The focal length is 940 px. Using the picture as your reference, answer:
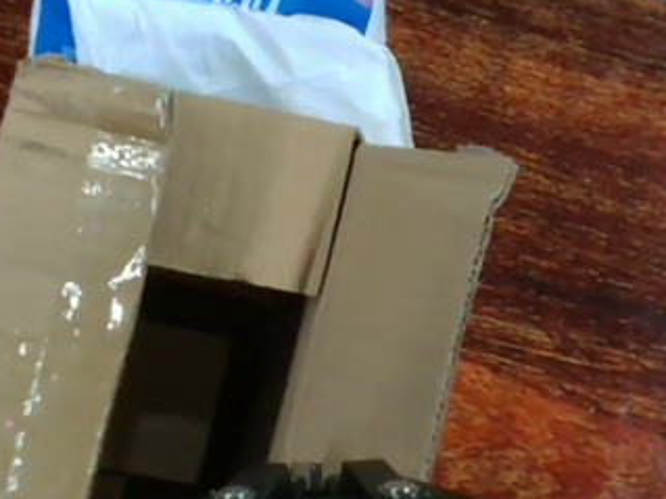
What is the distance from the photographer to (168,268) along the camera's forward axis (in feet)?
0.98

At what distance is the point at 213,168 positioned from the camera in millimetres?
290

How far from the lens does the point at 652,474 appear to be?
1.529 feet

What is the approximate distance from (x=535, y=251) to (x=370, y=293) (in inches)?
7.87

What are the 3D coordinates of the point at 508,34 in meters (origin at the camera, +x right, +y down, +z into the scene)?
(0.086, -0.105, 0.461)

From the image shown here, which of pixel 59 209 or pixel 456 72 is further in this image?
pixel 456 72

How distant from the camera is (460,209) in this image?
279 millimetres

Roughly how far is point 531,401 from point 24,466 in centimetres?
26.3

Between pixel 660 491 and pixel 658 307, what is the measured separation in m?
0.09

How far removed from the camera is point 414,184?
28.4 centimetres

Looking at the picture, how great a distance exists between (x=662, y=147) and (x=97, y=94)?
11.85 inches

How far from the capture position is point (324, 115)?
398 mm

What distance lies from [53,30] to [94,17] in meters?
0.02

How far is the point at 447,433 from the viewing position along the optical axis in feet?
1.48

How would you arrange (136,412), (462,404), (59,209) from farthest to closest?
(462,404)
(136,412)
(59,209)

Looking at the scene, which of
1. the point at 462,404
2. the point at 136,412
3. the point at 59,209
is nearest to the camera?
the point at 59,209

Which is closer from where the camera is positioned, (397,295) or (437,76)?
(397,295)

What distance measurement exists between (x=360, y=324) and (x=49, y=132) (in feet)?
0.36

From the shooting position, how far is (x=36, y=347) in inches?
10.81

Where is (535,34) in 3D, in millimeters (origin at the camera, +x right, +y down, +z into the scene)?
(99, -105, 462)

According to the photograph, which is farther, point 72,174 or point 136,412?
point 136,412

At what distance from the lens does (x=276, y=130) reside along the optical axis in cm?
29.1

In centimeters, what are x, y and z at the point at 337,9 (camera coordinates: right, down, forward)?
(0.2, -10.2, 40.1)
